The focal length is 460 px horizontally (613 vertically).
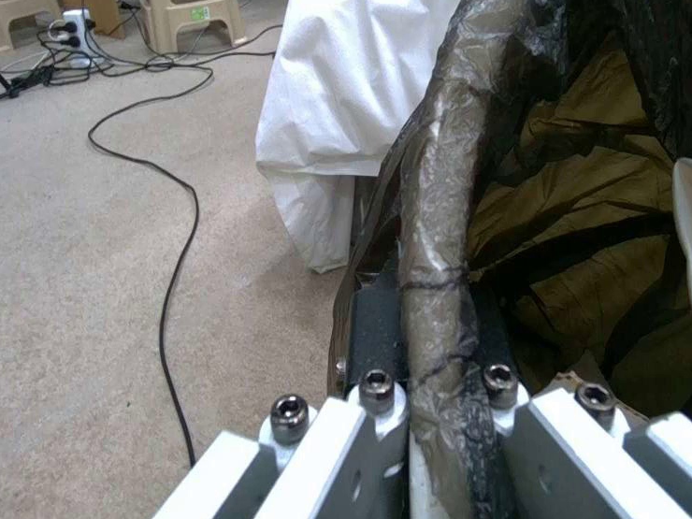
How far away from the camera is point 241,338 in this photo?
67.4 centimetres

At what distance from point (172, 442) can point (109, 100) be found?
1.060 metres

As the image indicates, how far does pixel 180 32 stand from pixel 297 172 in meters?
1.485

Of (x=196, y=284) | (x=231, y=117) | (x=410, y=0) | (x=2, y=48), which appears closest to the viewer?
(x=410, y=0)

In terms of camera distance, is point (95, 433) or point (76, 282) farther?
point (76, 282)

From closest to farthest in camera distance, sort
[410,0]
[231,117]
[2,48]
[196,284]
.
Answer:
[410,0], [196,284], [231,117], [2,48]

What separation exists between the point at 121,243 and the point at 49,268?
0.114 meters

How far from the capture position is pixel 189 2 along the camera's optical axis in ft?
5.686

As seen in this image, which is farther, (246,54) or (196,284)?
(246,54)

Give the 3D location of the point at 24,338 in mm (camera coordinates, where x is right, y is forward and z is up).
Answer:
(-470, 704, -86)

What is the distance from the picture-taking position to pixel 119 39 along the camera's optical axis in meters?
1.809

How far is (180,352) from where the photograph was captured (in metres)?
0.664

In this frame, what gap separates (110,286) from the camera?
0.773 meters

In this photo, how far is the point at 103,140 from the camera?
1174mm

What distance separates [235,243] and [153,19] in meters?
1.135

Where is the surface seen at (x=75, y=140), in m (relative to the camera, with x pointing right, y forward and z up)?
(-0.672, 1.173, 0.224)

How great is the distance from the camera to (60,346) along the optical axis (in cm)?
68.7

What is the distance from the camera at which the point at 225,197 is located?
95.5 centimetres

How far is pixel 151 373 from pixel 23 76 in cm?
124.8

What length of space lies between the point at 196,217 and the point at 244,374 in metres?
0.358

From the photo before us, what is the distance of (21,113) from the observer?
1301mm

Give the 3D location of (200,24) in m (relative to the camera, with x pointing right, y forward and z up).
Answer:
(-0.560, 1.785, 0.687)

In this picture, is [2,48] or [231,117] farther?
[2,48]
